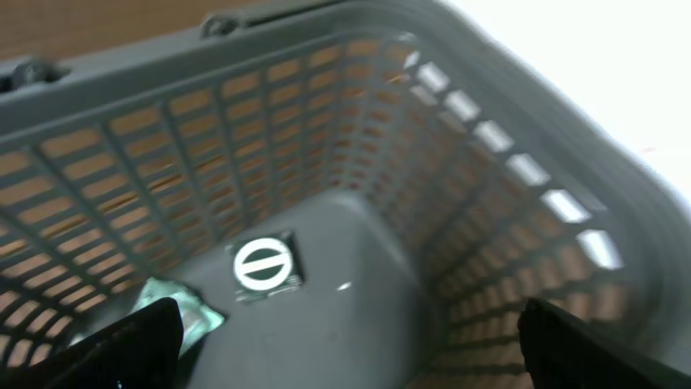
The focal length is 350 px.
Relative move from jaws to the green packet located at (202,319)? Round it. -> 14 cm to the left, 19 cm down and 18 cm forward
